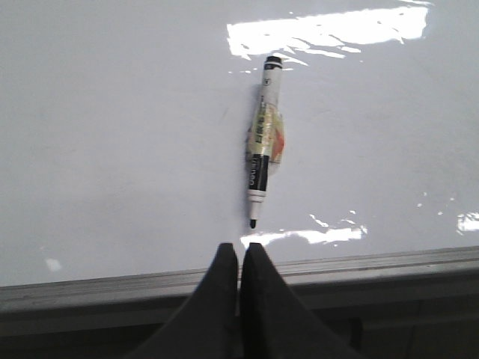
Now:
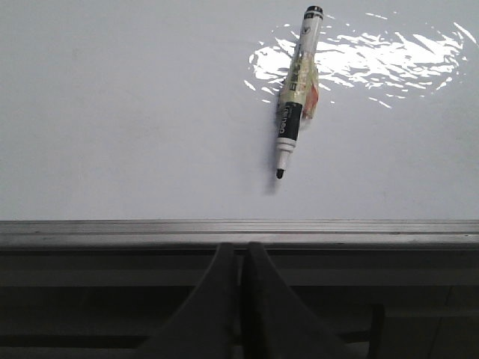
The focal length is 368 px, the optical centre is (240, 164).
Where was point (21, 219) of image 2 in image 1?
[9, 286]
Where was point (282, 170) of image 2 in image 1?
[254, 220]
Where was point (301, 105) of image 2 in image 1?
[268, 156]
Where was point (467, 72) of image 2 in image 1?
[422, 105]
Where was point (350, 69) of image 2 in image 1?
[313, 110]
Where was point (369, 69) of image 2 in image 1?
[330, 109]
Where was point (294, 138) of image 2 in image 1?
[263, 189]
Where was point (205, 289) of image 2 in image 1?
on the gripper
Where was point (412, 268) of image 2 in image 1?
[383, 290]
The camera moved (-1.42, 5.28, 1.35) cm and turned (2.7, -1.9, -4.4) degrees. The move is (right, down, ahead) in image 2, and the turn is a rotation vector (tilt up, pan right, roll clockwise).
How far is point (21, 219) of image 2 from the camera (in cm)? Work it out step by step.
Match in image 1: (9, 286)
Lens distortion: small
Without the rotation = (9, 286) rotated by (-2.7, 1.9, 4.4) degrees = (13, 285)
Disparity in y = 285 - 219 = 66 px
Pixels from centre = 285 - 164 = 121 px
Depth = (focal length · move down - pixels from centre · move ahead) / disparity = (368 · 5.28 - 121 · 1.35) / 66 = (1943.04 - 163.35) / 66 = 1779.69 / 66 = 27.0 cm
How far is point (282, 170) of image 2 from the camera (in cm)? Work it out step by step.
Match in image 1: (254, 220)
Lens distortion: small
Without the rotation = (254, 220) rotated by (-2.7, 1.9, 4.4) degrees = (261, 239)
Disparity in y = 239 - 170 = 69 px
Pixels from centre = 239 - 164 = 75 px
Depth = (focal length · move down - pixels from centre · move ahead) / disparity = (368 · 5.28 - 75 · 1.35) / 69 = (1943.04 - 101.25) / 69 = 1841.79 / 69 = 26.7 cm
